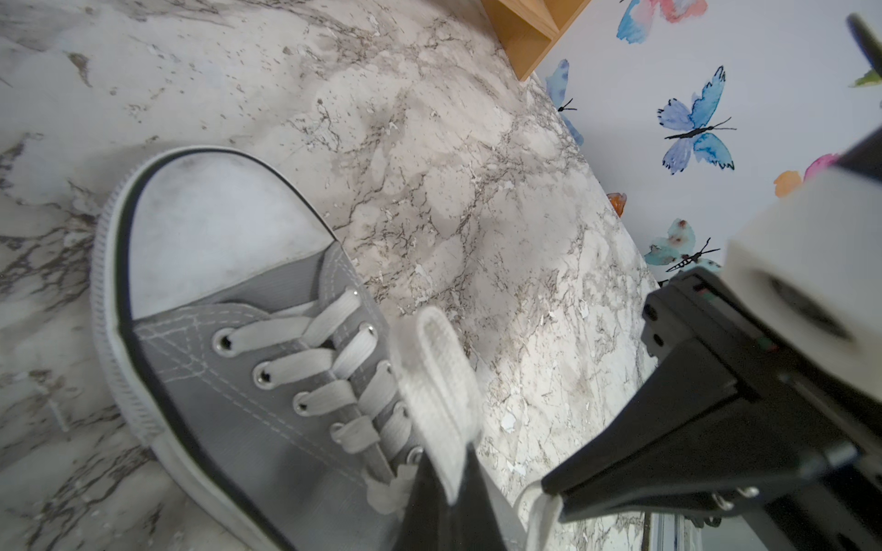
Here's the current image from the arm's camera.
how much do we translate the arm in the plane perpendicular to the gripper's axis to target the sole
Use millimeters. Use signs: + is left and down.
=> 94, -15
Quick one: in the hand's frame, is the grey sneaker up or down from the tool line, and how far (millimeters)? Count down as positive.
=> -29
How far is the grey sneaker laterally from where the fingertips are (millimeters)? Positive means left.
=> 66
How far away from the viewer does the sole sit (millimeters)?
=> 94
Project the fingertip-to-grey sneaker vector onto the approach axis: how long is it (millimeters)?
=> 22
